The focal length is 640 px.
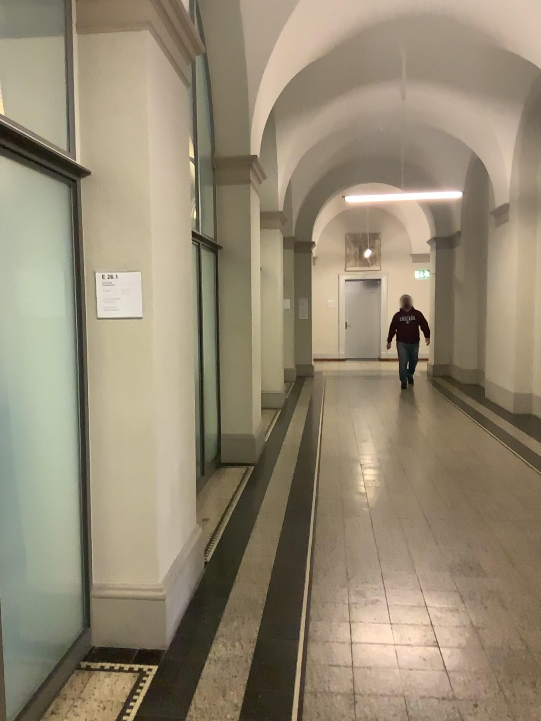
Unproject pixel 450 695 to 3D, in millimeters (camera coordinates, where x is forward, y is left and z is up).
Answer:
(2598, -725, -1353)

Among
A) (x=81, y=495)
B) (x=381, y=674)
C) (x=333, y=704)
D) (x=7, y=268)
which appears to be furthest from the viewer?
(x=81, y=495)

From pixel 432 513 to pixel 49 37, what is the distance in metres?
3.94

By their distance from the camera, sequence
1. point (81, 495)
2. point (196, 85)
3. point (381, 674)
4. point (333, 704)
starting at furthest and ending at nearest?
point (196, 85) > point (81, 495) > point (381, 674) > point (333, 704)

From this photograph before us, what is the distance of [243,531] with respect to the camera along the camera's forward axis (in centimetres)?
445

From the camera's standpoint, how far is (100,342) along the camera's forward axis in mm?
2909

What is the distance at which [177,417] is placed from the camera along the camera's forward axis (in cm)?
333

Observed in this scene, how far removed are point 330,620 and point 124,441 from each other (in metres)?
1.37

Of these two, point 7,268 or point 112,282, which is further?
point 112,282

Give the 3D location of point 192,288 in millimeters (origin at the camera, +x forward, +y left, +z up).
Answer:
(3574, 437, 403)

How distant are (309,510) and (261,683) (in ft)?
7.39

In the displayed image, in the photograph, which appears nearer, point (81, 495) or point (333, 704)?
point (333, 704)

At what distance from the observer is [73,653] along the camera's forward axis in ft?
9.16

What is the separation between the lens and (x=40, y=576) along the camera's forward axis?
2.52m

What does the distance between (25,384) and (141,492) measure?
0.79 m

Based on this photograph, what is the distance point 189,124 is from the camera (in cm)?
350

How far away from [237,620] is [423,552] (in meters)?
1.44

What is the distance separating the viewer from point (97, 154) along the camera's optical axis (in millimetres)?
2834

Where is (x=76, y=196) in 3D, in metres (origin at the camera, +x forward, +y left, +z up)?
(2.89, 0.89, 0.75)

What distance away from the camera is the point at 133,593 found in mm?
2962

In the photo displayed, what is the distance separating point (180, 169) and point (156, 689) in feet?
8.22

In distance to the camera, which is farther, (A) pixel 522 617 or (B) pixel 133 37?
(A) pixel 522 617

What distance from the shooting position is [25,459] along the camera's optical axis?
2.38 meters
